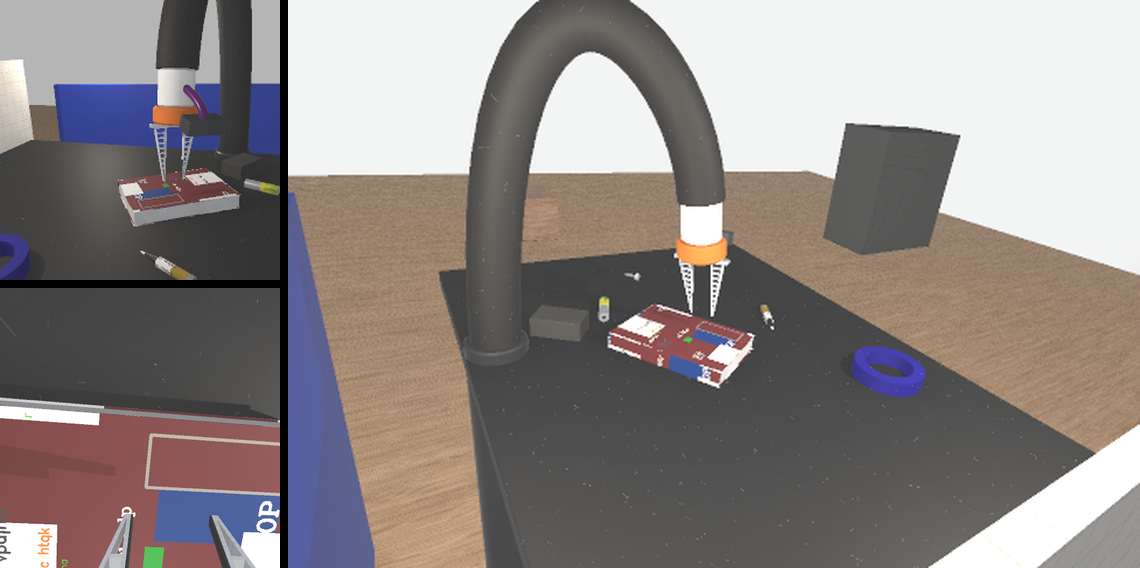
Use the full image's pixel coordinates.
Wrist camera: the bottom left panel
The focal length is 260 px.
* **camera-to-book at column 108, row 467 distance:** 13.5 cm
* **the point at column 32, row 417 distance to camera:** 12.8 cm
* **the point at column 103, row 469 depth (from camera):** 13.6 cm
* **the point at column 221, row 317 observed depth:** 14.6 cm
